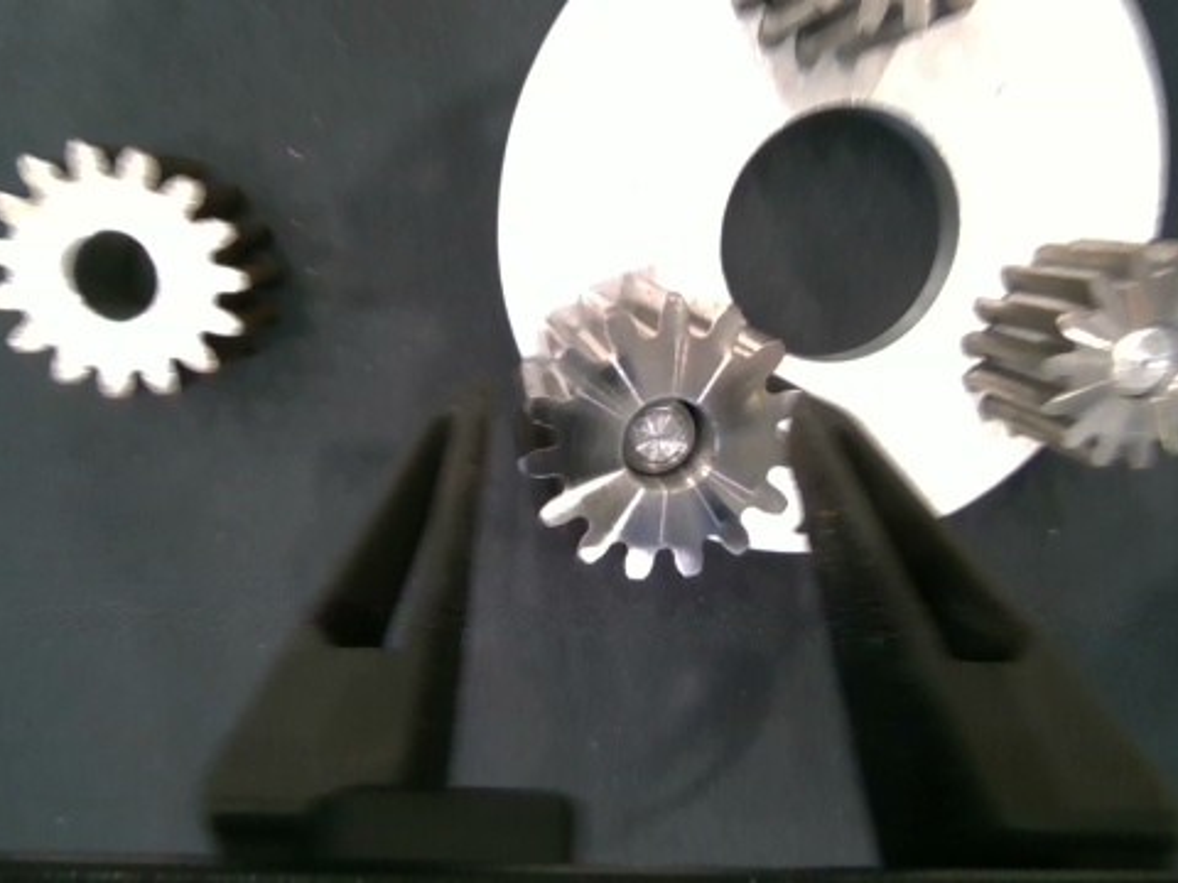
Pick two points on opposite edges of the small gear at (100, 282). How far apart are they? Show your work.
True span ≈ 3.7 cm
Endpoints: (52, 348), (180, 174)
Span in the image = √((180 − 52)² + (348 − 174)²) = 216 px
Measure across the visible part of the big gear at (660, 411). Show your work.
True span ≈ 4.4 cm
Endpoints: (660, 288), (660, 553)
Span in the image = 553 − 288 = 265 px
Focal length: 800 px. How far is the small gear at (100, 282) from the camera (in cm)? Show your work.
Distance from the camera = focal length × true span / span in the image = 800 × 3.7 / 216 = 13.7 cm
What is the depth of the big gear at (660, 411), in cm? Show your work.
Distance from the camera = focal length × true span / span in the image = 800 × 4.4 / 265 = 13.3 cm
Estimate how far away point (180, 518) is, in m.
0.169
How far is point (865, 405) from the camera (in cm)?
17.4
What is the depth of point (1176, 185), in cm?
17.3
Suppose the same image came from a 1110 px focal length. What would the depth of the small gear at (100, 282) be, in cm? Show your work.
Distance from the camera = focal length × true span / span in the image = 1110 × 3.7 / 216 = 19.0 cm
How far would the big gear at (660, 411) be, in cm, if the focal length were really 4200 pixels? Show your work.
Distance from the camera = focal length × true span / span in the image = 4200 × 4.4 / 265 = 69.7 cm
